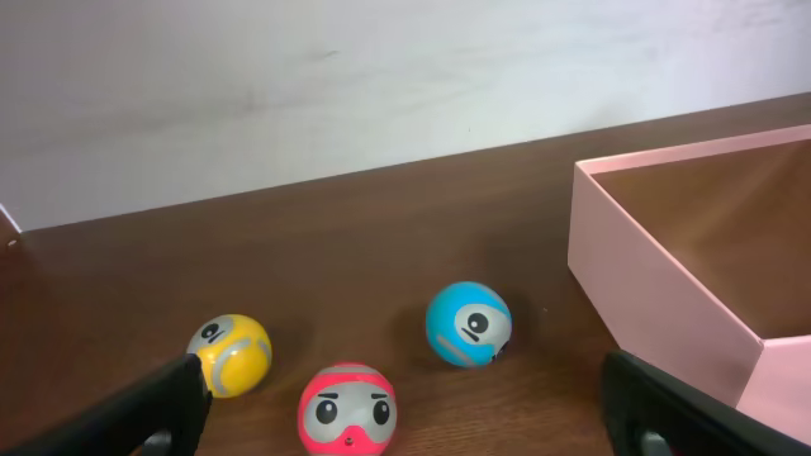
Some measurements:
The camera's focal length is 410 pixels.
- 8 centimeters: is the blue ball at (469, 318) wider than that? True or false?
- False
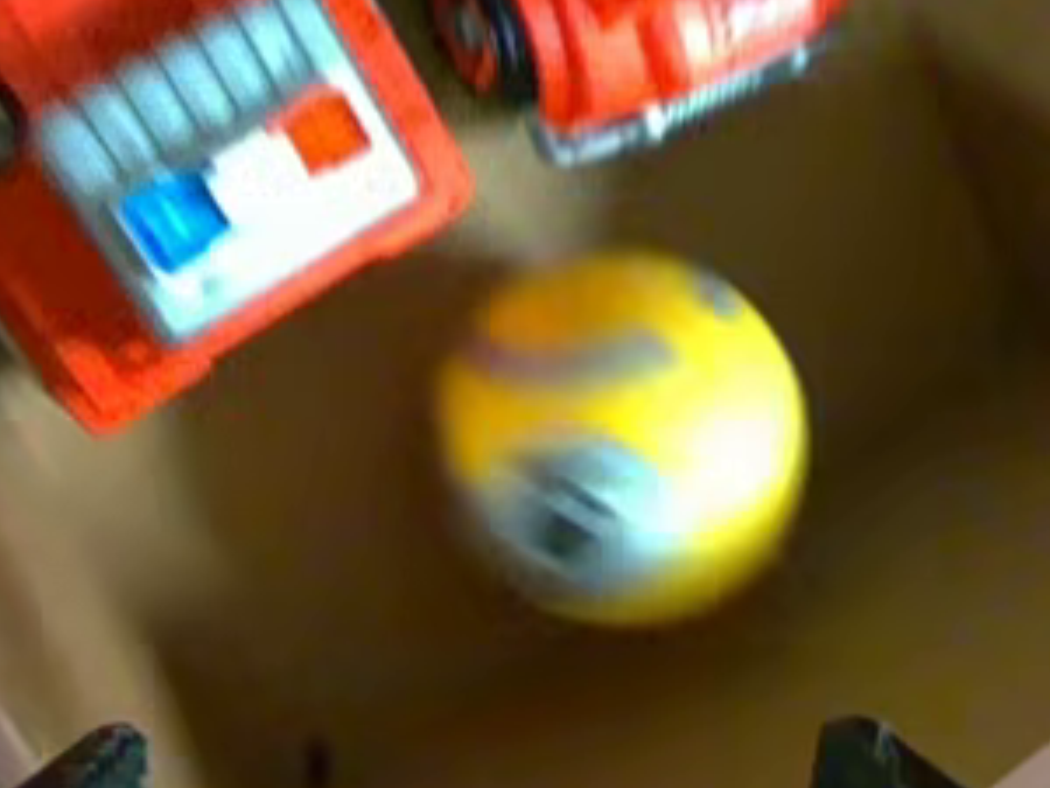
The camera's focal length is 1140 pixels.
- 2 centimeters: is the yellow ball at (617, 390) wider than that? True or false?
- True
